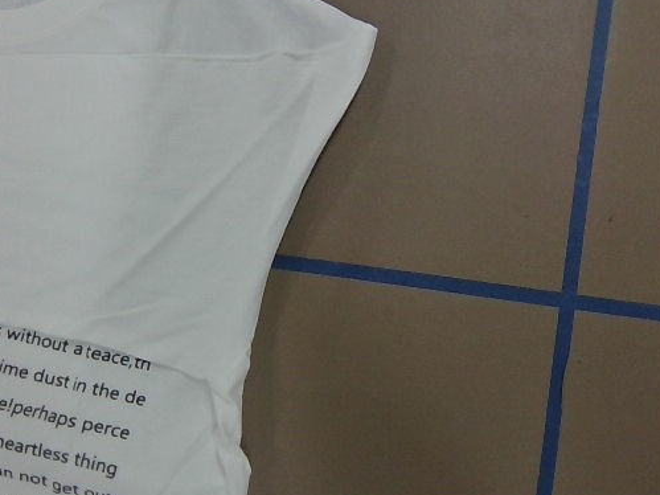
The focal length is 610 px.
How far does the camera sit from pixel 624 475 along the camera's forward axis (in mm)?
389

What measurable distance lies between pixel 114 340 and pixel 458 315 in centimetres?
22.7

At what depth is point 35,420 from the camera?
1.347ft

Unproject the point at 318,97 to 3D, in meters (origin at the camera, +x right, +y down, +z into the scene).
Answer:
(-0.008, -0.100, 0.407)

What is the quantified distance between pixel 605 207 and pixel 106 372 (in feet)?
1.138

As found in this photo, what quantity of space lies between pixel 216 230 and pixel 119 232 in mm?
66

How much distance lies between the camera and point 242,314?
403mm

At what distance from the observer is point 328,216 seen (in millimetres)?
410

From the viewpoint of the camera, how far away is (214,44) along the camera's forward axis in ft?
1.378

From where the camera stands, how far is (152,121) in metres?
0.419

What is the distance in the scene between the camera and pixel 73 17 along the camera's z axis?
0.428 metres

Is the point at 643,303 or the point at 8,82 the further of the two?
the point at 8,82

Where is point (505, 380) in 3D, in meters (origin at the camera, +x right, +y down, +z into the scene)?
(0.115, 0.087, 0.397)

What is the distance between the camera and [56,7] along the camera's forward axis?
0.430m

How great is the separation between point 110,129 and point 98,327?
0.439 ft

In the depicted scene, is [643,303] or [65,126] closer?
[643,303]

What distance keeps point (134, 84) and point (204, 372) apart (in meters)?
0.201

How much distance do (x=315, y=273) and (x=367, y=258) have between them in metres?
0.036

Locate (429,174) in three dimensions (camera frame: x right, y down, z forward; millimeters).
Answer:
(66, -49, 407)

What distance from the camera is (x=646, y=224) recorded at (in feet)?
1.296
